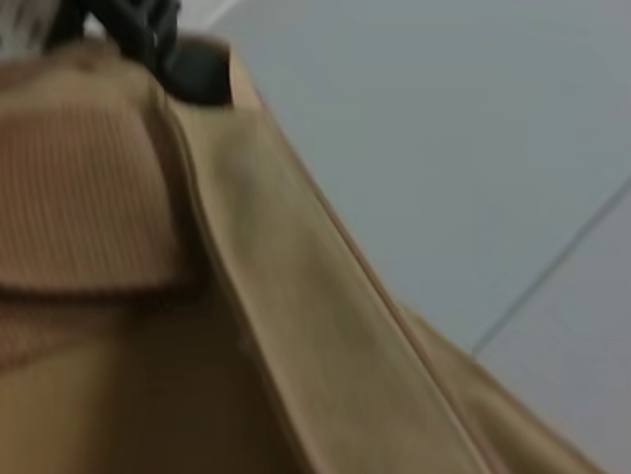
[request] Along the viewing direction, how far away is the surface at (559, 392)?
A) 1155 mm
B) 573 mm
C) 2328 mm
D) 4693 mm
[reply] B
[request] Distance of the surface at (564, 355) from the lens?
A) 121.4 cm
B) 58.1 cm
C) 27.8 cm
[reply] B
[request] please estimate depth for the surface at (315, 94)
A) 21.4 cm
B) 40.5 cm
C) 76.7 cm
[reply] C
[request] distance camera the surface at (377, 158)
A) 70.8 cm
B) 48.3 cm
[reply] A
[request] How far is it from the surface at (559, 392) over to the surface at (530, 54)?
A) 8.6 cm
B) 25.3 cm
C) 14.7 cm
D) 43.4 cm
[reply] B
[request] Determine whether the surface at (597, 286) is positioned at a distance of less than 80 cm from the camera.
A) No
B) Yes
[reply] B
